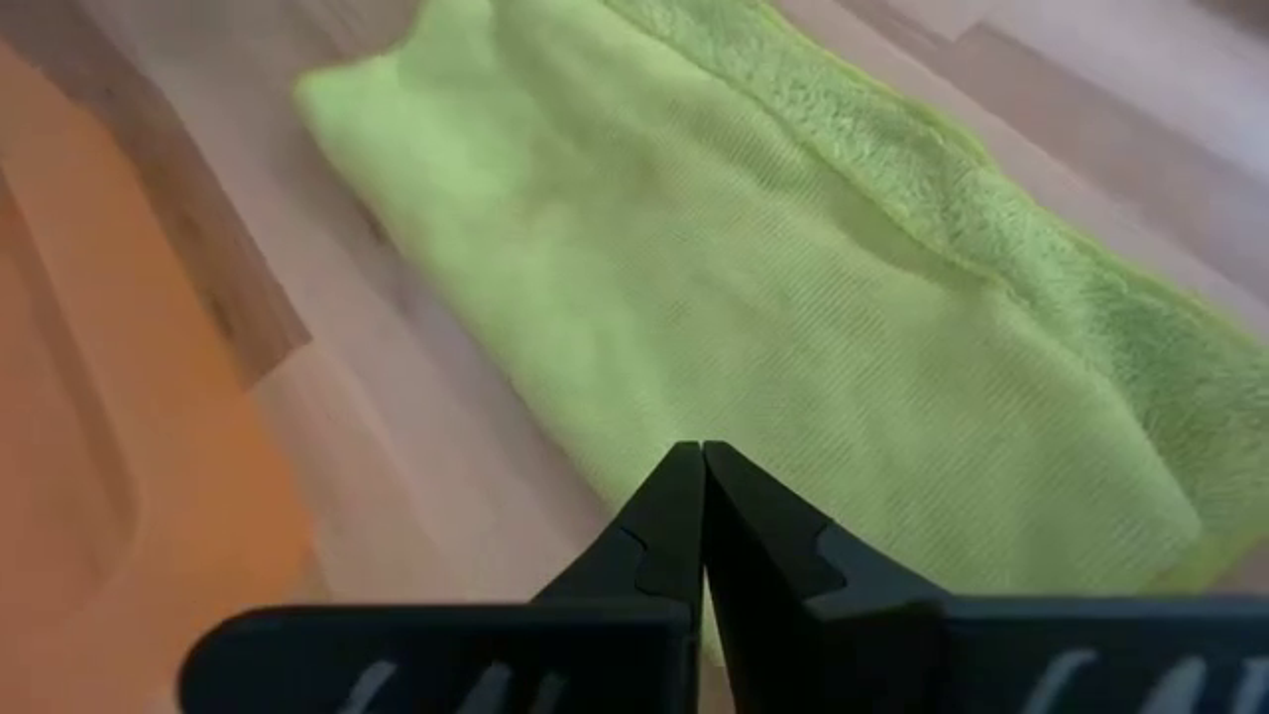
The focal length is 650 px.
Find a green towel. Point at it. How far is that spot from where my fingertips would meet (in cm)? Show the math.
Where the fingertips would meet: at (707, 471), depth ≈ 10.9 cm
Green towel: at (794, 298), depth ≈ 20.0 cm
Forward = object depth - fingertip depth = 20.0 - 10.9 = 9.1 cm
Right of the fingertips ≈ 3.6 cm
Down from the fingertips ≈ -3.8 cm
Total distance = sqrt(forward^2 + right^2 + down^2) = sqrt(9.1^2 + 3.6^2 + (-3.8)^2) = 10.5 cm
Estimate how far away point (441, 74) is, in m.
0.258
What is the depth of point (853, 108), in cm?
21.9
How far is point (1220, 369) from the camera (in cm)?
17.3
